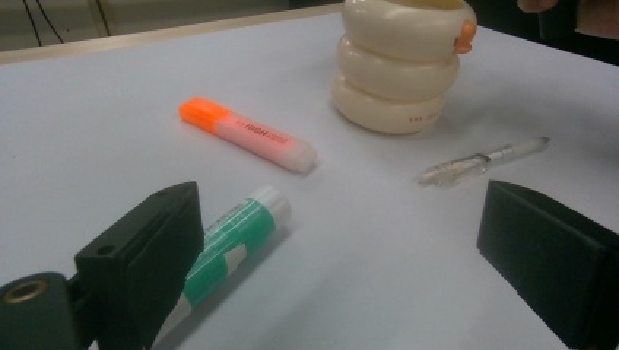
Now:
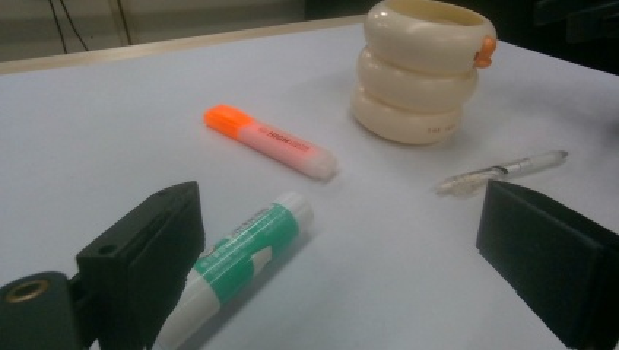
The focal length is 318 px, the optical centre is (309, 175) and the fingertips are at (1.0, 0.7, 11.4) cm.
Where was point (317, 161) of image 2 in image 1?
[296, 153]
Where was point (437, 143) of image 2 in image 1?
[419, 132]
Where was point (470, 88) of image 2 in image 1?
[451, 75]
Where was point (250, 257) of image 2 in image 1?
[223, 256]
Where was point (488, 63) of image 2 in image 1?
[468, 49]
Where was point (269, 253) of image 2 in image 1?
[243, 250]
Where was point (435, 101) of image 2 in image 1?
[416, 89]
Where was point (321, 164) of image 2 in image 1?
[300, 156]
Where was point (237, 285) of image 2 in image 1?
[209, 285]
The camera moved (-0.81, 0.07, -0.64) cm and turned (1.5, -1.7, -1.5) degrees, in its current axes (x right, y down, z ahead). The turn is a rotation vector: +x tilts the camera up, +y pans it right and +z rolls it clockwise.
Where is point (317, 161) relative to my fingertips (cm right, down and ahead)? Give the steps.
Match in image 1: (296, 153)
Lens distortion: small
Without the rotation = (296, 153) rotated by (-1.5, 1.7, 1.5) degrees = (306, 161)
Parallax in x = 306 - 317 = -11 px
Pixels from centre = 306 - 309 = -3 px
Depth = (focal length * move right - pixels from centre * move ahead) / parallax = (318 * (-0.81) - (-3) * (-0.64)) / (-11) = (-257.58 - 1.92) / (-11) = -259.5 / (-11) = 23.6 cm
Right of the camera = (x - centre x) * depth / focal length = (317 - 309) * 23.6 / 318 = 0.6 cm
Down from the camera = (y - centre y) * depth / focal length = (161 - 175) * 23.6 / 318 = -1.0 cm
From the fingertips = (right, down, depth) - fingertips = (0.6, -1.0, 23.6) - (1.0, 0.7, 11.4) = (-0.4, -1.7, 12.2) cm
Would the fingertips close on that exact spot? no
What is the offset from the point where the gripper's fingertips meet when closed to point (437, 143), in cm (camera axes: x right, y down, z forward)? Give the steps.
Match in image 1: (419, 132)
Lens distortion: small
Without the rotation = (419, 132) rotated by (-1.5, 1.7, 1.5) degrees = (430, 143)
Parallax in x = 430 - 437 = -7 px, too small to triangulate
Depth ≈ 28.5 cm
Right of the camera = (x - centre x) * depth / focal length = (437 - 309) * 28.5 / 318 = 11.5 cm
Down from the camera = (y - centre y) * depth / focal length = (143 - 175) * 28.5 / 318 = -2.9 cm
From the fingertips = (right, down, depth) - fingertips = (11.5, -2.9, 28.5) - (1.0, 0.7, 11.4) = (10.5, -3.6, 17.1) cm
Would the fingertips close on that exact spot? no
